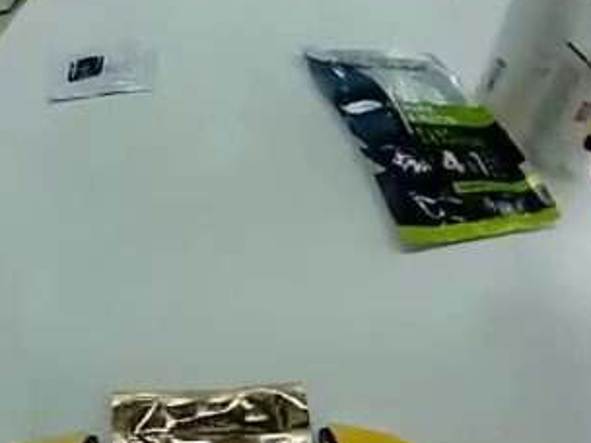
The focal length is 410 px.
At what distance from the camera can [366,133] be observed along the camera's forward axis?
21.3 cm

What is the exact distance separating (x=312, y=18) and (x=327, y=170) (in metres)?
0.173

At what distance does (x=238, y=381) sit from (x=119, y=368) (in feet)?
0.131

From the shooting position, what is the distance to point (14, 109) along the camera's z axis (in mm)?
188

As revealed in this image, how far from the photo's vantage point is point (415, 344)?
0.483ft

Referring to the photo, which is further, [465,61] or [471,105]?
[465,61]

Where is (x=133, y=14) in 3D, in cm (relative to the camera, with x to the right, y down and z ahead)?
(-11.6, -16.4, 27.1)

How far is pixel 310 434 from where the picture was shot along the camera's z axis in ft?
0.395

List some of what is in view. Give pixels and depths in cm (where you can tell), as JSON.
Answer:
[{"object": "white table", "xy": [183, 243], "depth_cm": 15.5}, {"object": "small sachet", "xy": [100, 68], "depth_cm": 22.0}, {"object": "black-and-green packet", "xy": [430, 140], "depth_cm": 21.9}, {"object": "bottles", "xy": [574, 20]}]

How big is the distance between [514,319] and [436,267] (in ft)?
0.149

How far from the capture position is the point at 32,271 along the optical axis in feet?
0.439

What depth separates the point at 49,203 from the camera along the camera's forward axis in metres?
0.154

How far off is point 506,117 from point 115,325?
255 mm

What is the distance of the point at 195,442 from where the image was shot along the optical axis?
111 mm

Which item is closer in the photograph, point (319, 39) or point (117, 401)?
point (117, 401)

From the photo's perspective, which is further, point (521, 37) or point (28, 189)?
point (521, 37)

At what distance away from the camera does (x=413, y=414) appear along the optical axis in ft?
0.429

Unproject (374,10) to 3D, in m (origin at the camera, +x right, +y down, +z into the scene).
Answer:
(0.081, -0.191, 0.339)
